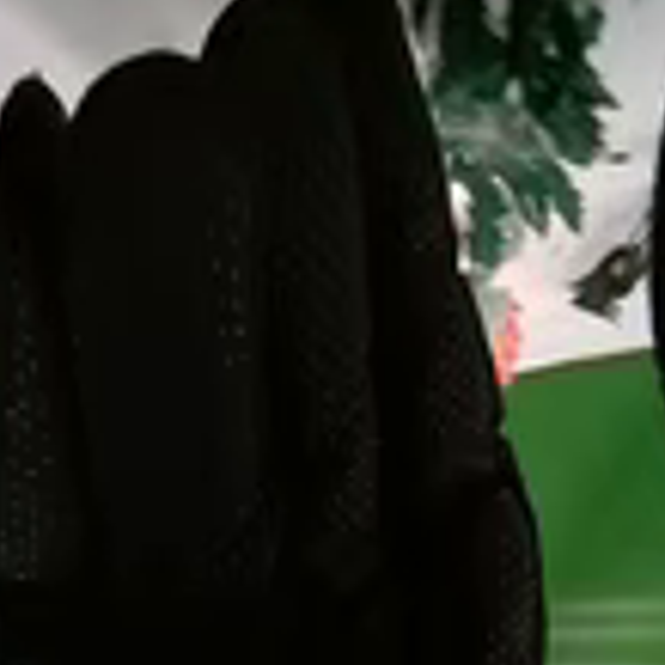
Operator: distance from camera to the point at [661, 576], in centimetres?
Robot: Roughly 130.0 cm.
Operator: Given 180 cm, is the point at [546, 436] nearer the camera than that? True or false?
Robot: true
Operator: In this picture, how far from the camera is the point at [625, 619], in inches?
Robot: 51.8 in.
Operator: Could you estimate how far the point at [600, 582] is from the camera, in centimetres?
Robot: About 133.6 cm from the camera.
